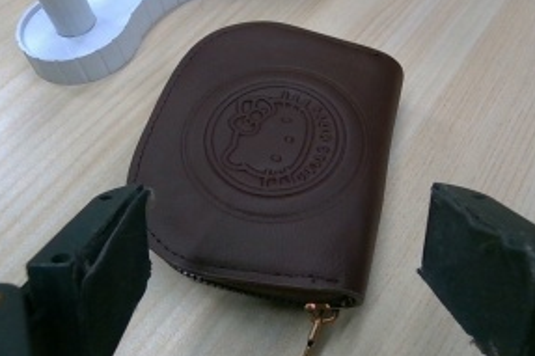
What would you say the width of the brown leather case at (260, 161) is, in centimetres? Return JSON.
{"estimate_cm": 8.6}
